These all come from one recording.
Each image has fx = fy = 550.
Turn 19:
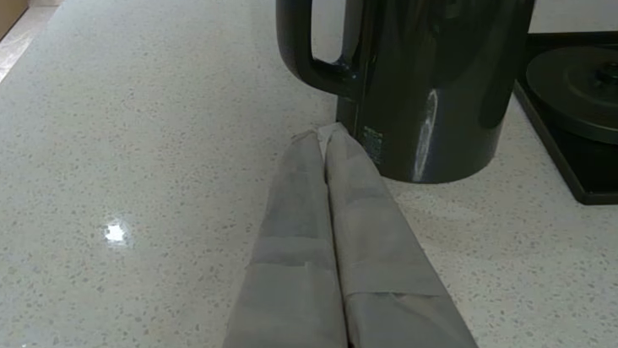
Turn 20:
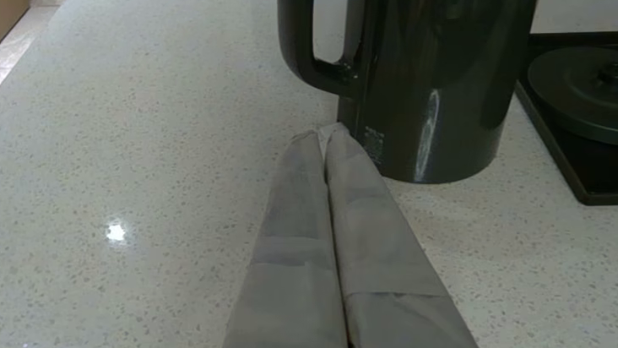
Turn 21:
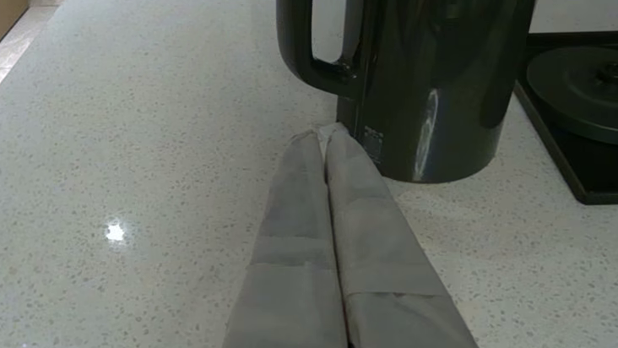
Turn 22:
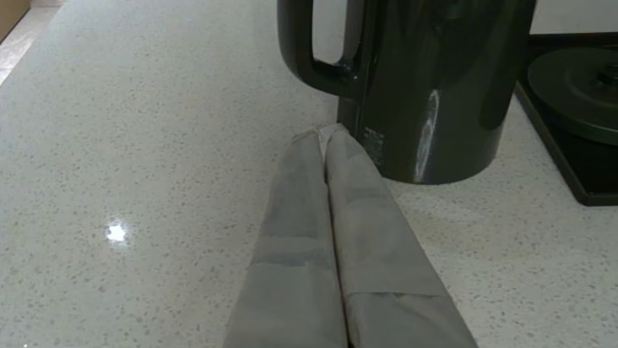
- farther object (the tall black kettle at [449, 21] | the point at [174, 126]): the point at [174, 126]
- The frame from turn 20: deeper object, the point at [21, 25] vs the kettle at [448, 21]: the point at [21, 25]
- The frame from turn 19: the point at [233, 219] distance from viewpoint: 43.1cm
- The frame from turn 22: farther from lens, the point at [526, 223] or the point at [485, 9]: the point at [526, 223]
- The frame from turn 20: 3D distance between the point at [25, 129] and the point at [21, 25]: 280.7cm
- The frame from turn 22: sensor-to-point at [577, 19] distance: 69.2cm
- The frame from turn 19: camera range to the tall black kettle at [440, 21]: 37.1cm
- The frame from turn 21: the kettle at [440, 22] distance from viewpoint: 37.1cm
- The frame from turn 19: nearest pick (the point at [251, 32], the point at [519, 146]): the point at [519, 146]
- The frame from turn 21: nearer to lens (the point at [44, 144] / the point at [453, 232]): the point at [453, 232]
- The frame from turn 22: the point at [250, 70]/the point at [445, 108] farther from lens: the point at [250, 70]
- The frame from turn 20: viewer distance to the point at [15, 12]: 288.7cm
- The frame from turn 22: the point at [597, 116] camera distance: 49.9cm
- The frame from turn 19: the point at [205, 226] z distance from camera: 42.6cm
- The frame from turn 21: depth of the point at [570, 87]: 52.7cm
